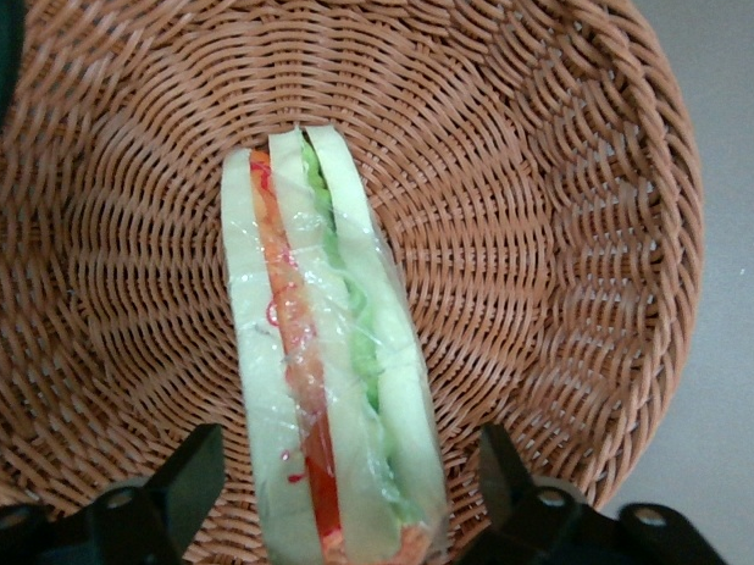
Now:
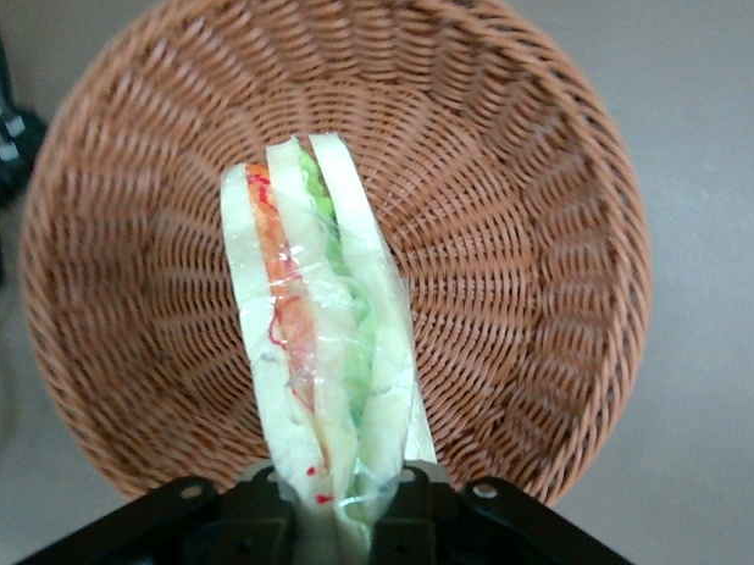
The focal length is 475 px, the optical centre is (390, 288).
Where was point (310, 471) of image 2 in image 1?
moved
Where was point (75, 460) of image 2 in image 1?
out of view
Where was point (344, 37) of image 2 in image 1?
out of view
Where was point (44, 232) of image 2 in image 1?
out of view
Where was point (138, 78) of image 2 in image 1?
out of view
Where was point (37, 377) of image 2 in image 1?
out of view
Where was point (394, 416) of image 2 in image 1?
moved
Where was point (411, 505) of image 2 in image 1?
on the gripper
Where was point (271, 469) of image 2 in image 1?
on the gripper
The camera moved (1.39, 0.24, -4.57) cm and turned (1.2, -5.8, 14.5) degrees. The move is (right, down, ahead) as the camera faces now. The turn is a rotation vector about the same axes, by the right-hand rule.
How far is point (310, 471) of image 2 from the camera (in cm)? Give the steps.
Same point in image 1: it moved, so can't triangulate
Depth by eye ~ 11.2 cm
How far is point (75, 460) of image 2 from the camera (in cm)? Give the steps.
Same point in image 1: out of view, so can't triangulate
Depth by eye ~ 29.6 cm
